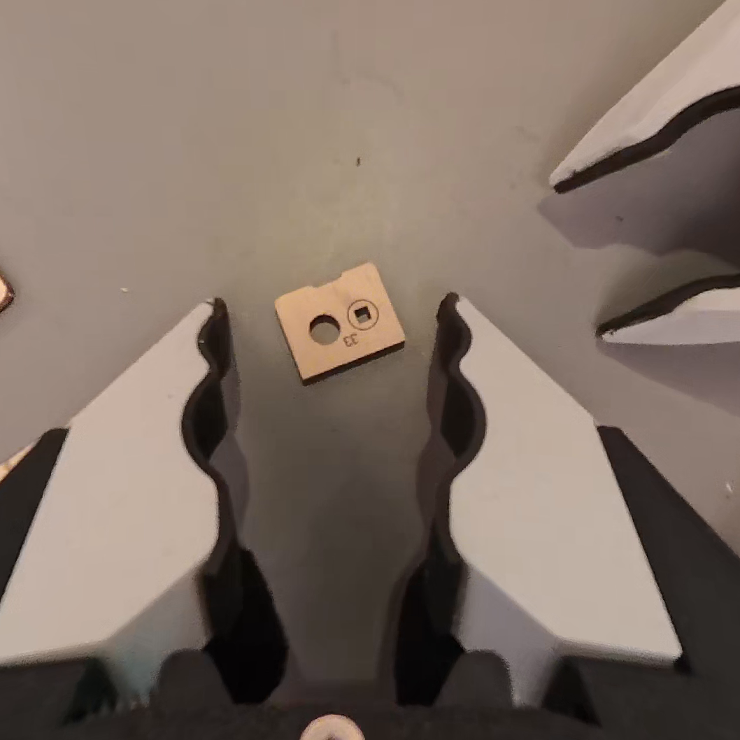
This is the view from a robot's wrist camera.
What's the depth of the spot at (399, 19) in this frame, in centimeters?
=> Approximately 16.8 cm.
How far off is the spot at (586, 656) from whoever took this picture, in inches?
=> The camera is 2.5 in from the spot at (586, 656).
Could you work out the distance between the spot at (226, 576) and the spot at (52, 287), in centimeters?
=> About 11.6 cm, straight-line.
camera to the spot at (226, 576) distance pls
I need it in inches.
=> 2.8 in, roughly.
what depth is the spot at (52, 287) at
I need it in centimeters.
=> I'd say 15.1 cm.
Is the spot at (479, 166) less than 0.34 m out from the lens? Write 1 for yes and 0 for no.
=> 1
